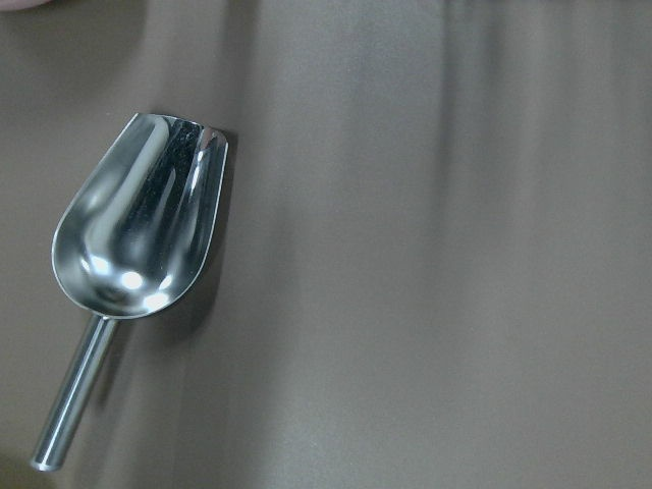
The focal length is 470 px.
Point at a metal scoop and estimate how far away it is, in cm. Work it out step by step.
Position in the image: (138, 225)
Edges: (51, 245), (150, 315)
Apparent span = sqrt((150 - 51)**2 + (315 - 245)**2) = 121 px
Actual span ~ 7.5 cm
Distance = focal length * actual span / apparent span = 470 * 7.5 / 121 = 29.1 cm
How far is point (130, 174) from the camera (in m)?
0.314
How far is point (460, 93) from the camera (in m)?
0.344
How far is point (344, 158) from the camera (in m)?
0.342
